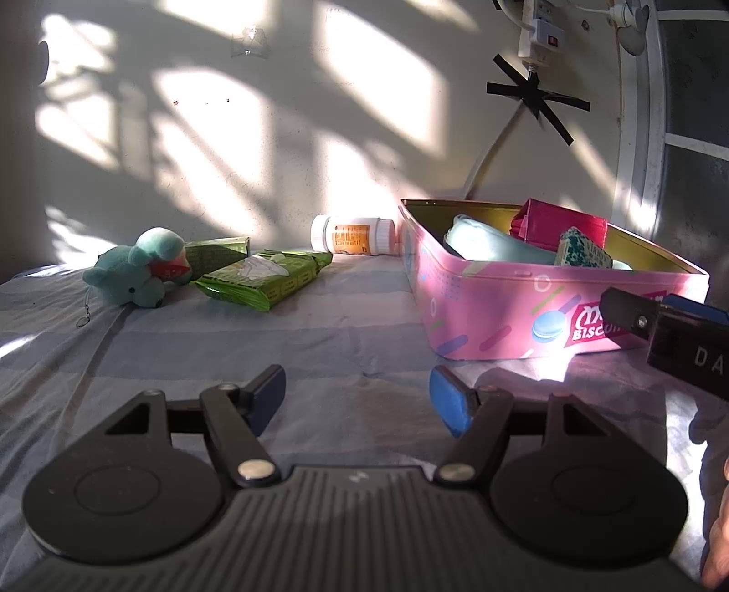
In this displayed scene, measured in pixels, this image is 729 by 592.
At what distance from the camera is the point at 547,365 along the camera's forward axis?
0.210 metres

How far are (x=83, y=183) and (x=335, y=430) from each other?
0.525 metres

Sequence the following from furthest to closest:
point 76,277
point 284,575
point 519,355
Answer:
point 76,277 → point 519,355 → point 284,575

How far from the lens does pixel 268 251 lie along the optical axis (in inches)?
14.90

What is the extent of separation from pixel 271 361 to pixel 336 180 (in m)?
0.311

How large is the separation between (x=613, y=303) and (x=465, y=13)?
486mm

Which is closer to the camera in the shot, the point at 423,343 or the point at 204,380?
the point at 204,380

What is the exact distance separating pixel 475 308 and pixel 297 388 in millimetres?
121

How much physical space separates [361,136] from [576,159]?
0.397m

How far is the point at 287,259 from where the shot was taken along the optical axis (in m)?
0.346

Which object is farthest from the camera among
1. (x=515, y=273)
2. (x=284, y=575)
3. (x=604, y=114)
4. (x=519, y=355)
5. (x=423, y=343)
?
(x=604, y=114)

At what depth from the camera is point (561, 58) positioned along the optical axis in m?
0.402

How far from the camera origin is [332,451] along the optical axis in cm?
15.6

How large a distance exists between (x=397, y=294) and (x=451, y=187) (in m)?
0.251

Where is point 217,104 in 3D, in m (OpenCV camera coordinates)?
(-0.187, -0.256, 0.382)

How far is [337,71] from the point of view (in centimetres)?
38.8

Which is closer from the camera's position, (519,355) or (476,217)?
(519,355)

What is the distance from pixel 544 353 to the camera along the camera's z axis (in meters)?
0.218

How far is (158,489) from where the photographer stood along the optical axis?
4.9cm

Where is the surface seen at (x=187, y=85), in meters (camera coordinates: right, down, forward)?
(-0.230, -0.285, 0.360)

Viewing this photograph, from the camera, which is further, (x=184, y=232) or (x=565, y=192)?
(x=565, y=192)

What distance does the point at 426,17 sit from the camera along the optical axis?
36.2 centimetres

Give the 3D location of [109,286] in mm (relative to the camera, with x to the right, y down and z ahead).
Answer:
(-229, -6, 255)
